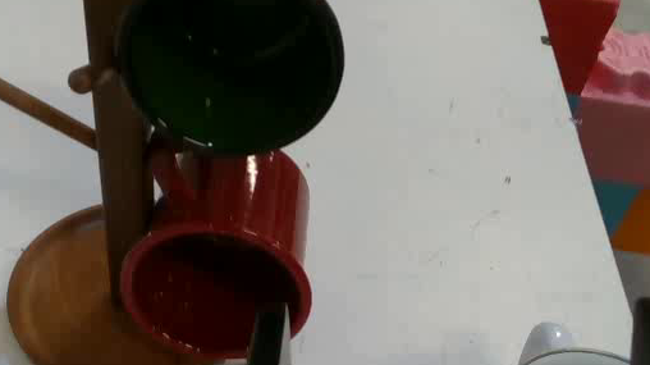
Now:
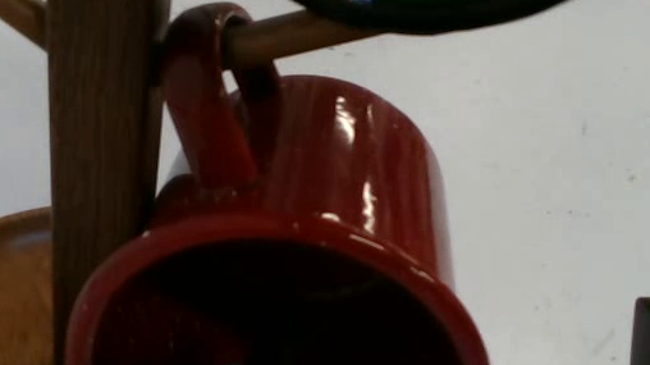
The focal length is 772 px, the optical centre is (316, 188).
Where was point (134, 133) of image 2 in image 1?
[140, 185]
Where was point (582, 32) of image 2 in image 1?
[465, 22]
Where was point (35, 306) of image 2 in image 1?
[96, 264]
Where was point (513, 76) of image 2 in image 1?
[405, 68]
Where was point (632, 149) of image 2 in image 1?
[483, 118]
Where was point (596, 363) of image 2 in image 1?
[429, 267]
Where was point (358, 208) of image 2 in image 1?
[241, 215]
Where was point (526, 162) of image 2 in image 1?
[405, 137]
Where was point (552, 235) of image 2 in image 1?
[415, 188]
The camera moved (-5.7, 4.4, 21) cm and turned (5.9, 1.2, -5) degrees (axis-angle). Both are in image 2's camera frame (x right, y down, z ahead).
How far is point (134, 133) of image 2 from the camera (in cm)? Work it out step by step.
Same point in image 1: (140, 185)
Lens distortion: small
With the camera's turn undone = (140, 185) rotated by (-5.9, -1.2, 5) degrees = (120, 249)
Disparity in y = 249 - 133 = 116 px
Pixels from centre = 249 - 188 = 61 px
Depth = (focal length × move down - pixels from centre × move ahead) / disparity = (772 × 4.4 - 61 × 21) / 116 = (3396.8 - 1281) / 116 = 2115.8 / 116 = 18.2 cm
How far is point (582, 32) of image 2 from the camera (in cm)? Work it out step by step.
Same point in image 1: (465, 22)
Lens distortion: small
With the camera's turn undone = (465, 22) rotated by (-5.9, -1.2, 5) degrees = (456, 117)
Disparity in x = 456 - 582 = -126 px
Pixels from centre = 456 - 316 = 140 px
Depth = (focal length × move right - pixels from centre × move ahead) / disparity = (772 × (-5.7) - 140 × 21) / (-126) = (-4400.4 - 2940) / (-126) = -7340.4 / (-126) = 58.3 cm
